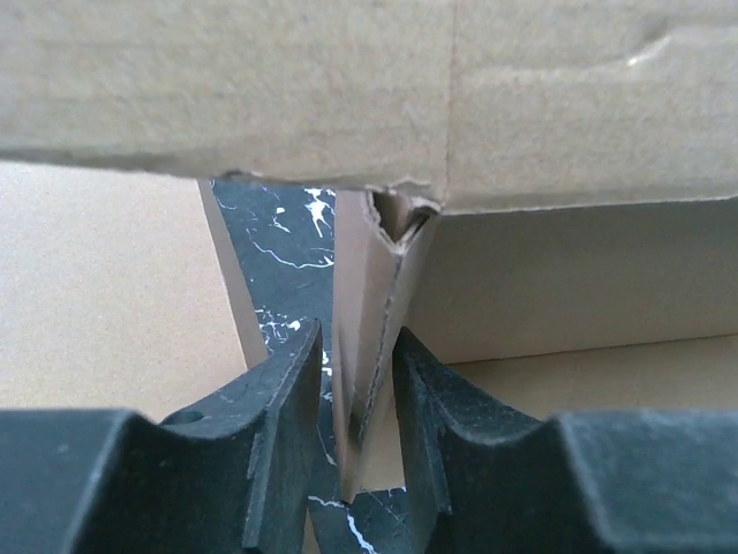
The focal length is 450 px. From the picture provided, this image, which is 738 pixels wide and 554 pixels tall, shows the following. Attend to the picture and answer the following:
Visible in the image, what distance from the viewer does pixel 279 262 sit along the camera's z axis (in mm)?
286

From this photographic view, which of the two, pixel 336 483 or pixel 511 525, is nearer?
pixel 511 525

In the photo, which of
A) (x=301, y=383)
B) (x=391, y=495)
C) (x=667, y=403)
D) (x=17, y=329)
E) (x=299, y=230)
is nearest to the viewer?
(x=301, y=383)

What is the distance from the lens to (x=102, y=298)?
188 millimetres

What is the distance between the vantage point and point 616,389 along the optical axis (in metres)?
0.235

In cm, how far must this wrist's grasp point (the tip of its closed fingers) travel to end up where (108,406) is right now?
9.2

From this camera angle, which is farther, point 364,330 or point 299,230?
point 299,230

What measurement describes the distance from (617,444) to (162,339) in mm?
175

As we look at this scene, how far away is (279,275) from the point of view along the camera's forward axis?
28.0 centimetres

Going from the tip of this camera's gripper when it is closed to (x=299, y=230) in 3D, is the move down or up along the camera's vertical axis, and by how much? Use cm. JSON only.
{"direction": "up", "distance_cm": 5.2}

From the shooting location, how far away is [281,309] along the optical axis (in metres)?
0.264

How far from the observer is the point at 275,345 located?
0.248 m

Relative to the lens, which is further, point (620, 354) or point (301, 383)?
point (620, 354)

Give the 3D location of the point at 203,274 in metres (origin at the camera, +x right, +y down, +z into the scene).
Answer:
(-0.069, -0.003, 0.199)

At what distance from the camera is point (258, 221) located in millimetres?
309

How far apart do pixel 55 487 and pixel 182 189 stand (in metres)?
0.224

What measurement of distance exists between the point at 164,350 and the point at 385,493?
0.115m

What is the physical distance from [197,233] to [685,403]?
0.859 ft

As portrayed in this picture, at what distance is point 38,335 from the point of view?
17.6 cm

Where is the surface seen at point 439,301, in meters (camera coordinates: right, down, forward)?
(0.033, 0.009, 0.191)

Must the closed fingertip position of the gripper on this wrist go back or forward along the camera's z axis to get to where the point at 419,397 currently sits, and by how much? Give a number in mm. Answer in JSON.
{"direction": "back", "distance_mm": 59}

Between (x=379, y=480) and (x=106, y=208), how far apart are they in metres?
0.185

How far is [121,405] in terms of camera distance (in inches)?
6.28

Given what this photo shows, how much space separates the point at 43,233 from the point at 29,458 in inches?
8.68

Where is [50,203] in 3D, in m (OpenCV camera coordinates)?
(-0.154, -0.038, 0.222)

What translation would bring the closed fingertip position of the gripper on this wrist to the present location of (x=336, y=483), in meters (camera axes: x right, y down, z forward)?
(-0.009, 0.073, 0.055)

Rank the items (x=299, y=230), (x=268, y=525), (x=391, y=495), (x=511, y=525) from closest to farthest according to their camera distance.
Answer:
(x=511, y=525) → (x=268, y=525) → (x=391, y=495) → (x=299, y=230)
